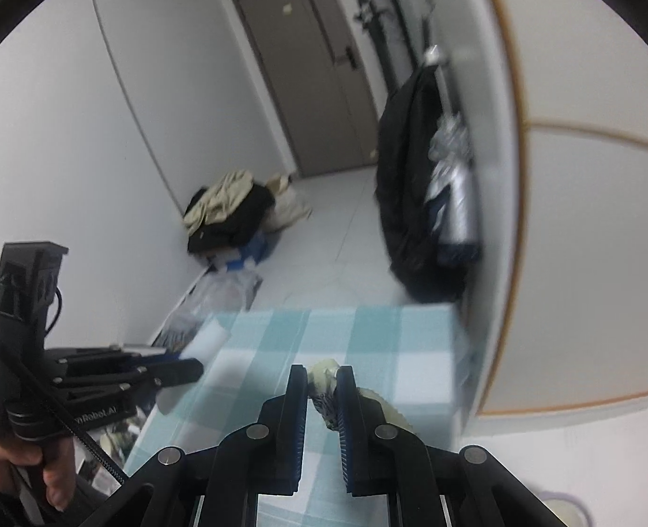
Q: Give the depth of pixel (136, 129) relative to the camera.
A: 1161 mm.
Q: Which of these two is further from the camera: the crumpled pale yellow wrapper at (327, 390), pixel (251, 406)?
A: Pixel (251, 406).
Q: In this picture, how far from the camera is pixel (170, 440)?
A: 320 mm.
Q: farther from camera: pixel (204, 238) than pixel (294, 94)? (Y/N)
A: N.
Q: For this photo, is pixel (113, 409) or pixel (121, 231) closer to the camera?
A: Pixel (113, 409).
